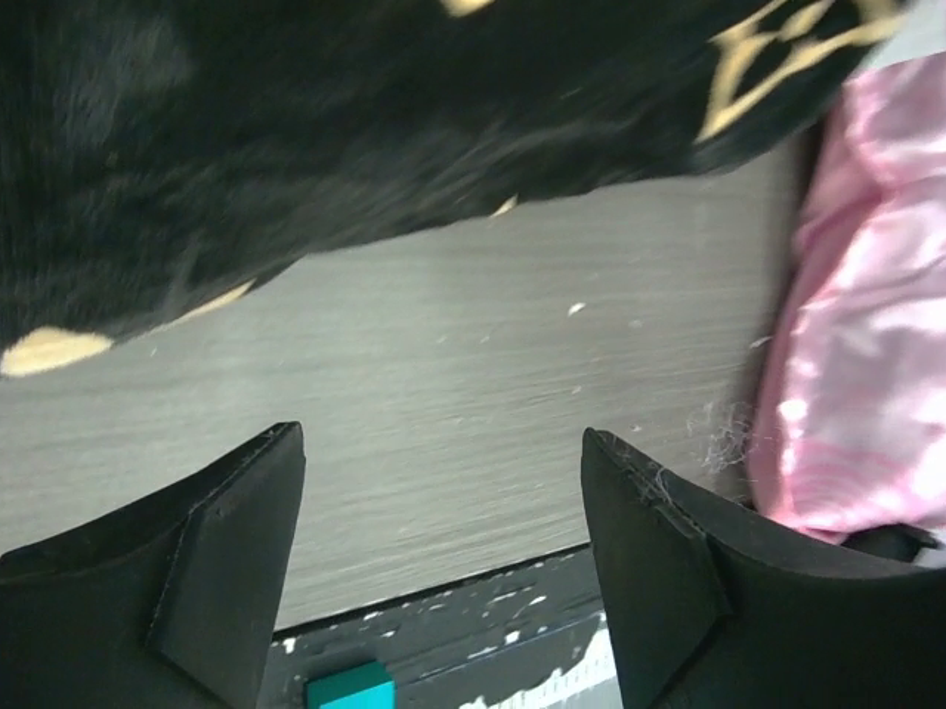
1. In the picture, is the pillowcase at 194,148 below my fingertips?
No.
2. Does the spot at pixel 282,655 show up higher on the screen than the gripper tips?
No.
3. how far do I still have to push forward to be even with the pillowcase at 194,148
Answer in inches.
2.1 in.
